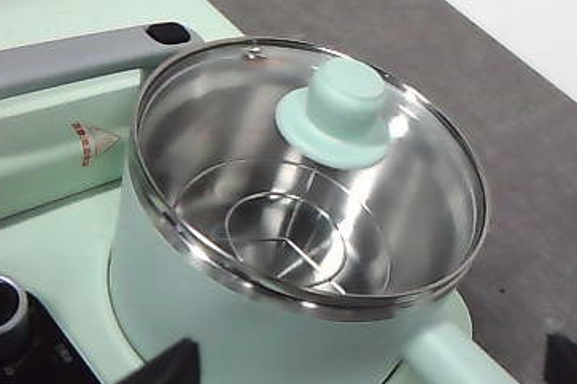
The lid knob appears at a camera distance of 10.9 in.
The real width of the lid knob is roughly 1.6 in.
